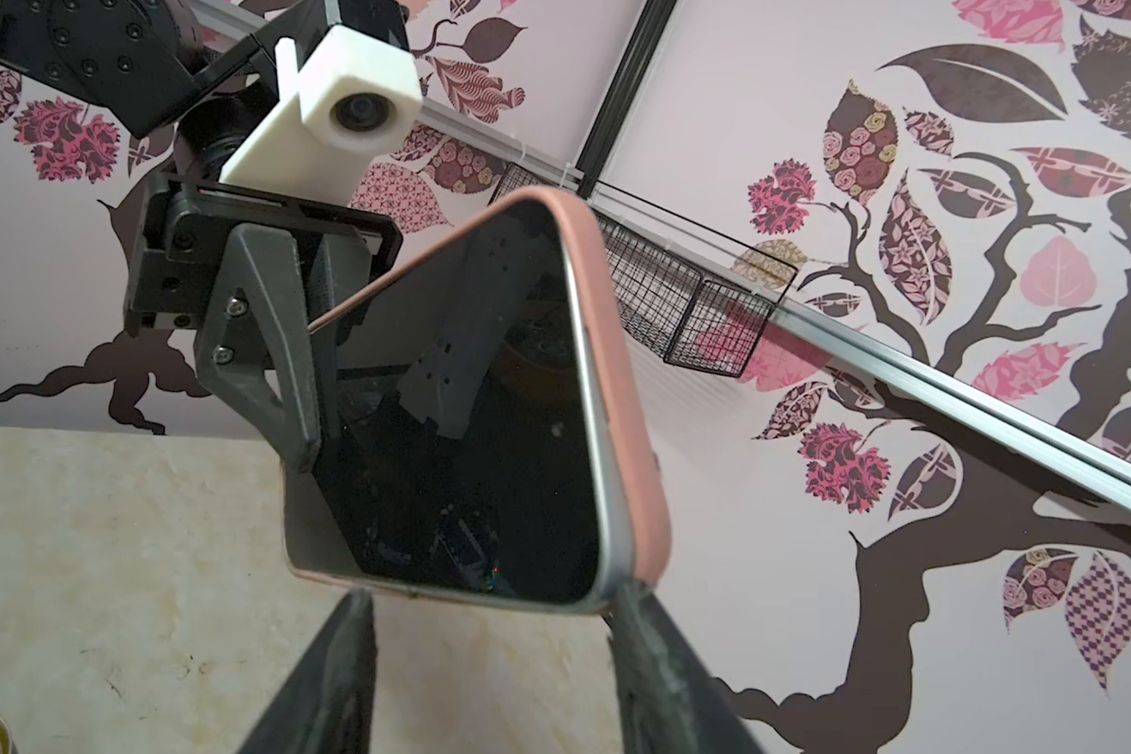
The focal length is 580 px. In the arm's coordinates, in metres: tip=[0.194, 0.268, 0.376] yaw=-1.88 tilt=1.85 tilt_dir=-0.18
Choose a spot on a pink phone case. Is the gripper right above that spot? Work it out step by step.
Pink phone case: pixel (576, 222)
Going straight down, the gripper lands at: (499, 620)
Gap right in the image ≈ -0.012 m, after correcting for the viewing angle (in raw pixels, the point is right of the landing spot)
Gap up in the image ≈ 0.020 m
Image right, in the arm's axes = (cos(yaw), sin(yaw)) = (cos(-1.88), sin(-1.88)) = (-0.304, -0.953)
Image up, in the arm's axes = (-sin(yaw), cos(yaw)) = (0.953, -0.304)
Move = gap right × image right + gap up × image up = -0.012 × (-0.304, -0.953) + 0.020 × (0.953, -0.304) = (0.023, 0.005) m
New position = tip + move = (0.194, 0.268) + (0.023, 0.005) = (0.217, 0.273) m
Distance to move = √(0.023² + 0.005²) = 0.024 m
Lined up (within 0.02 m)? 0.024 ≥ 0.02, so no
